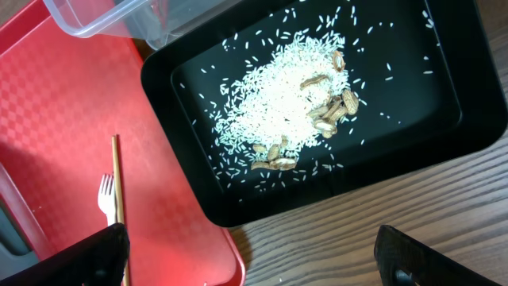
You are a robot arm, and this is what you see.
- shift to point the jaws at the black tray at x=443, y=106: 17.3 centimeters to the right / 0.5 centimeters up.
- the red serving tray at x=75, y=102 lateral position vs fingertips: 21.9 centimeters to the left.
- forward gap from the gripper tips along the gripper's axis to the black tray at x=443, y=106: 15.4 centimeters.
